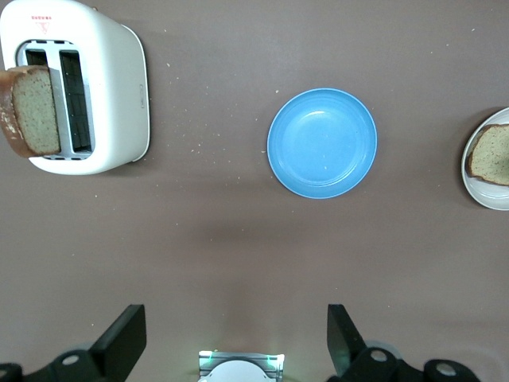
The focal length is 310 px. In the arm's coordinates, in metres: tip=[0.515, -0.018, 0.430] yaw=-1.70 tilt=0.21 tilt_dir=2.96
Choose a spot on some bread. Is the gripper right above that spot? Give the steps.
Bread: at (27, 103)
Where the gripper would land: (253, 159)
Offset right in the image ~ -0.256 m
Offset up in the image ~ 0.110 m
Image right, in the arm's axes = (cos(yaw), sin(yaw)) = (cos(-1.70), sin(-1.70)) = (-0.129, -0.992)
Image up, in the arm's axes = (-sin(yaw), cos(yaw)) = (0.992, -0.129)
Move = offset right * image right + offset up * image up = -0.256 * (-0.129, -0.992) + 0.110 * (0.992, -0.129) = (0.142, 0.240) m
Target = tip + move = (0.515, -0.018) + (0.142, 0.240) = (0.657, 0.222) m
Length of the move = sqrt(0.142**2 + 0.240**2) = 0.279 m
Lined up (within 0.02 m)? 0.279 >= 0.02, so no
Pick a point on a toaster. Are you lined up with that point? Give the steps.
Toaster: at (92, 55)
Where the gripper would land: (253, 159)
Offset right in the image ~ -0.196 m
Offset up in the image ~ 0.167 m
Image right, in the arm's axes = (cos(yaw), sin(yaw)) = (cos(-1.70), sin(-1.70)) = (-0.129, -0.992)
Image up, in the arm's axes = (-sin(yaw), cos(yaw)) = (0.992, -0.129)
Move = offset right * image right + offset up * image up = -0.196 * (-0.129, -0.992) + 0.167 * (0.992, -0.129) = (0.191, 0.173) m
Target = tip + move = (0.515, -0.018) + (0.191, 0.173) = (0.706, 0.155) m
Length of the move = sqrt(0.191**2 + 0.173**2) = 0.258 m
Lined up (within 0.02 m)? 0.258 >= 0.02, so no
